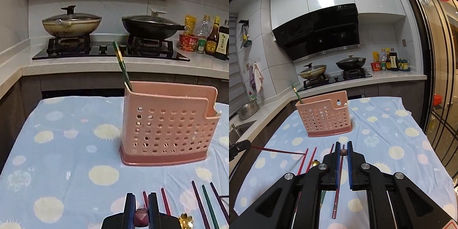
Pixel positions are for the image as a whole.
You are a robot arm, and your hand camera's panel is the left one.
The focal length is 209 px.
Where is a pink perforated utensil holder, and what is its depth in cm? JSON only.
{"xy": [168, 131], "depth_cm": 37.5}
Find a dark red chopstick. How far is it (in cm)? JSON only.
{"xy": [142, 218], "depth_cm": 12.1}
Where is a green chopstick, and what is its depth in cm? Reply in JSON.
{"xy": [121, 65], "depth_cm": 34.4}
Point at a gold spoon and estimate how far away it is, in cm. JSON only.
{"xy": [186, 221], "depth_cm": 29.7}
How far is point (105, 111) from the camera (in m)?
0.55
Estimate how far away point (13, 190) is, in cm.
30.5
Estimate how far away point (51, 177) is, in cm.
34.6
